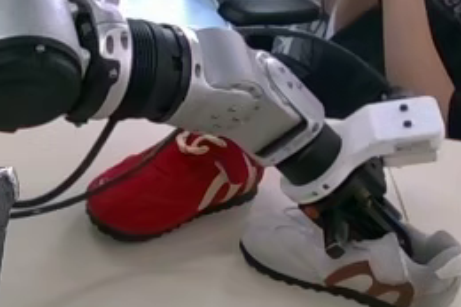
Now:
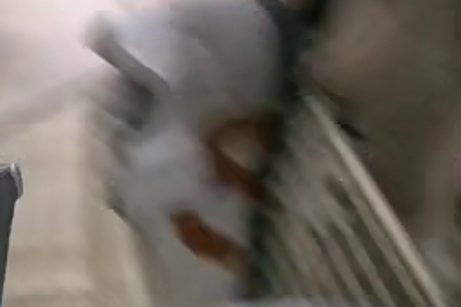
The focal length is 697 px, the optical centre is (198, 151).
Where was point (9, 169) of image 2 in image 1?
on the gripper
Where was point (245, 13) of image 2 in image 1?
out of view
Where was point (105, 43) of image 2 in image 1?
moved
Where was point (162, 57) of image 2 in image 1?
out of view
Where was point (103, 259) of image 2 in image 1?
out of view
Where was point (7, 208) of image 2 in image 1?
on the gripper
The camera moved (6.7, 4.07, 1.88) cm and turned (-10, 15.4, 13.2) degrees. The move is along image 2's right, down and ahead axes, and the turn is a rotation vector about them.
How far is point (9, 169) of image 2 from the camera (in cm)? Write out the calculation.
In image 1: it moves with the camera, so can't triangulate
Depth ≈ 10.2 cm
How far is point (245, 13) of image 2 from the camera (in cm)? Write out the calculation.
In image 1: out of view, so can't triangulate
Depth ≈ 23.3 cm
